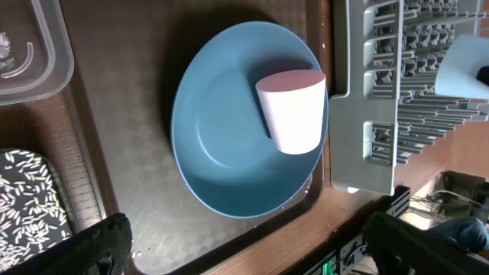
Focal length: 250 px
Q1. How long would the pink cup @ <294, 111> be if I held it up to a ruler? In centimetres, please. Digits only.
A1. 9.6

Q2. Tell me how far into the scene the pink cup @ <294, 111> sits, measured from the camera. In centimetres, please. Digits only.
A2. 25.7

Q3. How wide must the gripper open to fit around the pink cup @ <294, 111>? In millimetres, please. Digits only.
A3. 66

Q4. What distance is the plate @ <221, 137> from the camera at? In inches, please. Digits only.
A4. 11.3

